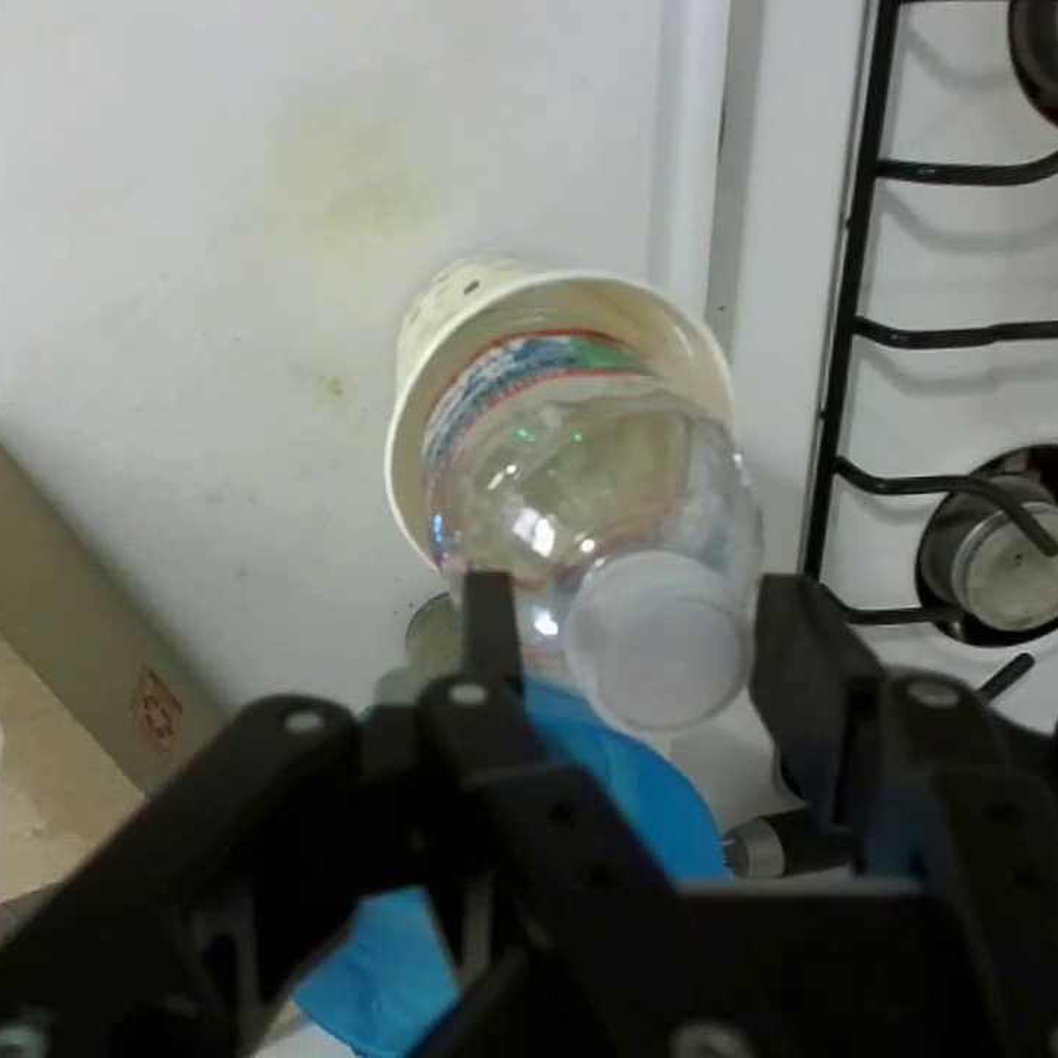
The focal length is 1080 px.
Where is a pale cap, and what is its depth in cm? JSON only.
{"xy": [660, 644], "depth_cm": 16.5}
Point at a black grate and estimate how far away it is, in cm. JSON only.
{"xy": [1017, 328], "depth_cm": 39.7}
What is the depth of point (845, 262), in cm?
40.9
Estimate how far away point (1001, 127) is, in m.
0.410
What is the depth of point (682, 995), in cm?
7.3
